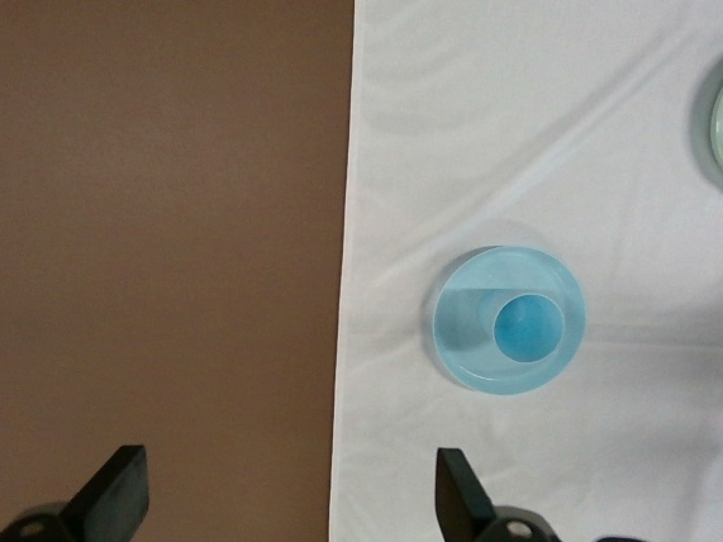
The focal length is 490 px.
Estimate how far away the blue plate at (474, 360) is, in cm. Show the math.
Physical size ≈ 18.5 cm
Opposite edges: (433, 321), (584, 321)
Apparent size = 584 - 433 = 151 px
Depth = focal length * physical size / apparent size = 490 * 18.5 / 151 = 60.0 cm
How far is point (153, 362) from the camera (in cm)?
60.9
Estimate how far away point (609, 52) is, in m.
0.55
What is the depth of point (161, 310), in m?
0.60
